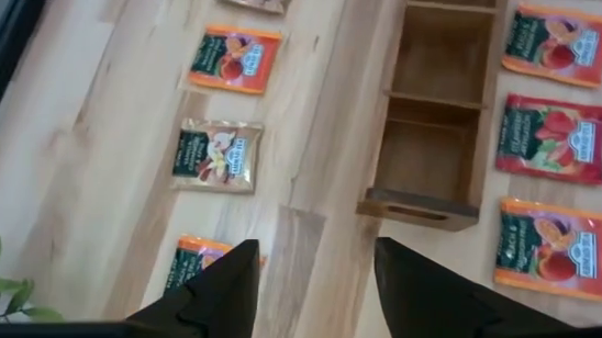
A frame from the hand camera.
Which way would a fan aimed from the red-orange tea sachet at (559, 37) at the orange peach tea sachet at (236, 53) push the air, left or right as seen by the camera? Left.
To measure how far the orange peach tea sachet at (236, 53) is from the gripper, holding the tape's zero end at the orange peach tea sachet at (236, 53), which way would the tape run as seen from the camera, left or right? Right.
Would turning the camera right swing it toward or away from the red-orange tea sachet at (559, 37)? Toward.
